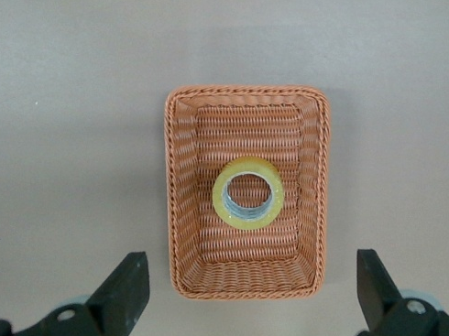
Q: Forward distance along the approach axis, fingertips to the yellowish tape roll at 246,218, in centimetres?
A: 39.2 centimetres
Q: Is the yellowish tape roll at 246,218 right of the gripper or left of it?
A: Left
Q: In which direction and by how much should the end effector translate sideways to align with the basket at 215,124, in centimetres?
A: 8.3 centimetres to the left
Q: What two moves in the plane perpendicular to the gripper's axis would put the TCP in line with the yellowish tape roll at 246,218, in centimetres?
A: 3.2 centimetres to the left / 13.1 centimetres down
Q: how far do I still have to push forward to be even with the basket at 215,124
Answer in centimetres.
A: 41.5 centimetres
